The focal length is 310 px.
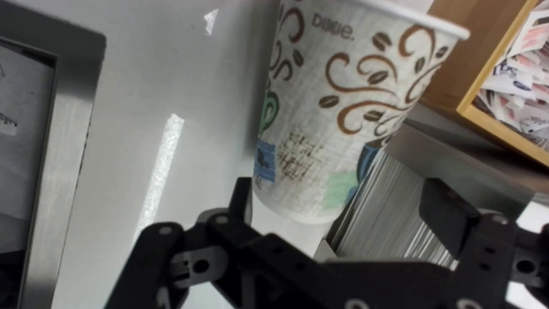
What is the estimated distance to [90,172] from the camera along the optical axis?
0.19 m

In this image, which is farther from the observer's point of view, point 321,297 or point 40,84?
point 40,84

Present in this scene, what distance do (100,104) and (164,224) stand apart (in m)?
0.10

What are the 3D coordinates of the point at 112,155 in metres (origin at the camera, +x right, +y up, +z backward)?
(-0.098, 0.000, -0.187)

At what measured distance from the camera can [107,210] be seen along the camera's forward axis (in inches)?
7.92

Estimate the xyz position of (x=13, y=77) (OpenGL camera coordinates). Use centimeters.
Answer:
(-22.7, 6.8, -27.2)

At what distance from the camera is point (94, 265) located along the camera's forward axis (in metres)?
0.21

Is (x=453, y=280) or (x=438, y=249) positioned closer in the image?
(x=453, y=280)

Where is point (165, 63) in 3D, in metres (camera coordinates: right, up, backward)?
(-0.061, 0.051, -0.173)

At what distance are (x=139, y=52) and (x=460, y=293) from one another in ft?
0.56

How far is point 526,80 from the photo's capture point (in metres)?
0.18

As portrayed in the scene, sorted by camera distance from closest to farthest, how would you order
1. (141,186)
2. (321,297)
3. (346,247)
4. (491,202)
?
1. (321,297)
2. (491,202)
3. (141,186)
4. (346,247)

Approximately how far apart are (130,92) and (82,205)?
3.11 inches

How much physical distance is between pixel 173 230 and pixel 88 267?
0.15 m

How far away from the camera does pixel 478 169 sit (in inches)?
6.45

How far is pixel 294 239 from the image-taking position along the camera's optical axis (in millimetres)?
264

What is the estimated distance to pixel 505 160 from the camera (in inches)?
8.66

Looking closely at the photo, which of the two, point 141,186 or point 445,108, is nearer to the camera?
point 445,108

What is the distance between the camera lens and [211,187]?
218mm

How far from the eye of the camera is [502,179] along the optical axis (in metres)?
0.15

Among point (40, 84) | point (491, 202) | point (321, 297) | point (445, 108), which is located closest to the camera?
point (321, 297)

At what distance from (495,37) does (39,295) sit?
1.037ft

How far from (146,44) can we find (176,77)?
0.02m
